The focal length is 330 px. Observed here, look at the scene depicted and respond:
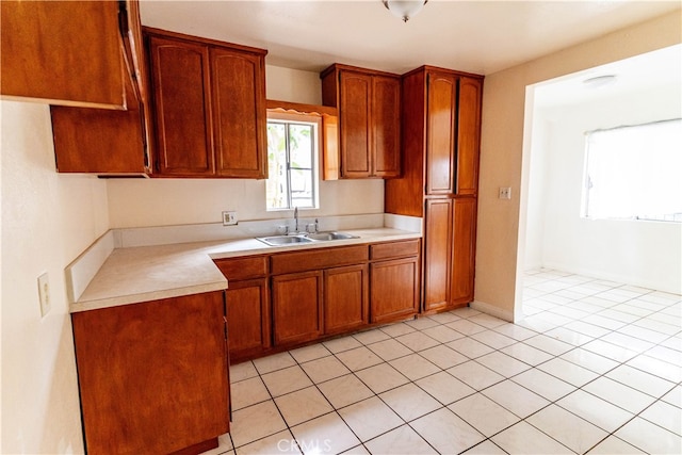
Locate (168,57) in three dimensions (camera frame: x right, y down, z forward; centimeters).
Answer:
(-118, -117, 227)

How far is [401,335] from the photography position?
9.74 feet

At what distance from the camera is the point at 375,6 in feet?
6.54

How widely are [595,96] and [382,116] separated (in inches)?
126

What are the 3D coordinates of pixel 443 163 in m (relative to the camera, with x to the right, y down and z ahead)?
(1.01, -0.63, 3.24)

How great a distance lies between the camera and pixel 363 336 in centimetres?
295

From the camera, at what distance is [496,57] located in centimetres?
282

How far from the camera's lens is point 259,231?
2.96 m

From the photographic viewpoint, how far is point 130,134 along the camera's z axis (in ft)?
4.63

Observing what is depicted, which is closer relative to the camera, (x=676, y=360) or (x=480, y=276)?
(x=676, y=360)

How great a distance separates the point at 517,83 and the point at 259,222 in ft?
8.79

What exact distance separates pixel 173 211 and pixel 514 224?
304cm

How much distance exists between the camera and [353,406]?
78.4 inches

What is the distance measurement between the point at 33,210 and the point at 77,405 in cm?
86

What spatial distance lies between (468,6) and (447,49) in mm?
679

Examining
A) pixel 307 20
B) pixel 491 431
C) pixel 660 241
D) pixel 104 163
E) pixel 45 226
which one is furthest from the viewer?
pixel 660 241

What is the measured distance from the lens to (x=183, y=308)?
1550mm

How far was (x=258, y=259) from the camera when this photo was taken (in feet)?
8.03

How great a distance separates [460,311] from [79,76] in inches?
141

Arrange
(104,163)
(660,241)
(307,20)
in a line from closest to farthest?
(104,163) < (307,20) < (660,241)

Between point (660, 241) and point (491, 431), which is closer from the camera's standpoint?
point (491, 431)

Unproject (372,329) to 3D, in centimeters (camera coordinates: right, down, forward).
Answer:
(29, 95, 308)

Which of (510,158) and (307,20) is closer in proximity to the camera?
(307,20)
